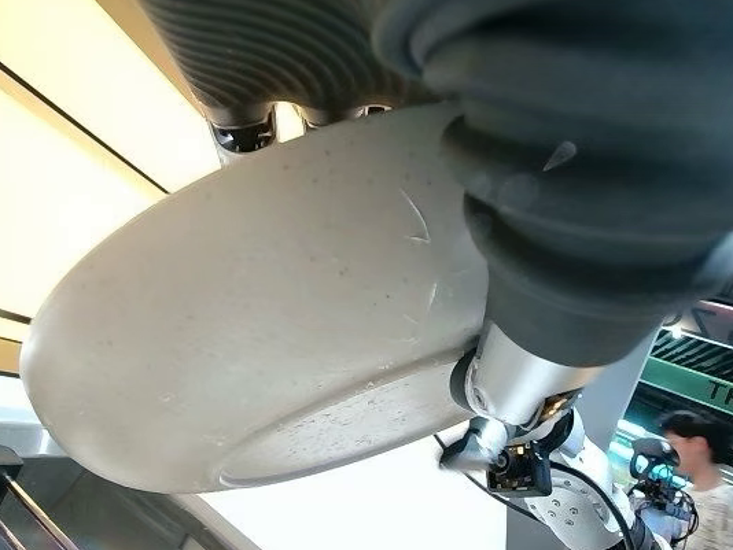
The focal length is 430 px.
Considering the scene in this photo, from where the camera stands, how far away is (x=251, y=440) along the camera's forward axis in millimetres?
118

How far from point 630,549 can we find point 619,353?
1.251 feet

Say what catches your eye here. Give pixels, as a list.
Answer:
- person (708,477)

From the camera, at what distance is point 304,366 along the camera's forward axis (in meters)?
0.093

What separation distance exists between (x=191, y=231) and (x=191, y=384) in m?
0.037

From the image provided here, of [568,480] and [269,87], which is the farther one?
[568,480]

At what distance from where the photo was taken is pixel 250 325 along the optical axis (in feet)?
0.288

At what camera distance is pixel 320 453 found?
15.0 centimetres

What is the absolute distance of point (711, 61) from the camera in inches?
1.41

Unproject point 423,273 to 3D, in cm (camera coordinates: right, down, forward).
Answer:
(1.1, 0.0, 8.6)

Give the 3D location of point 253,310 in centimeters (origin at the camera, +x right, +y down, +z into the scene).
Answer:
(-2.4, 0.7, 8.7)

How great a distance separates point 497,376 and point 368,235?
0.043 metres

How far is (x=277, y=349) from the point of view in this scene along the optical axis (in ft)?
0.298

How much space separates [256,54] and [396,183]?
0.030 metres

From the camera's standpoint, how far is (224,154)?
119mm

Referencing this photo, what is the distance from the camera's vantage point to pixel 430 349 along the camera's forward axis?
0.095 meters

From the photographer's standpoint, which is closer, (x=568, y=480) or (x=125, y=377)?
(x=125, y=377)

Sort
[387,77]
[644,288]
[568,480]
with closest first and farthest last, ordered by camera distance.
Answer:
[644,288], [387,77], [568,480]
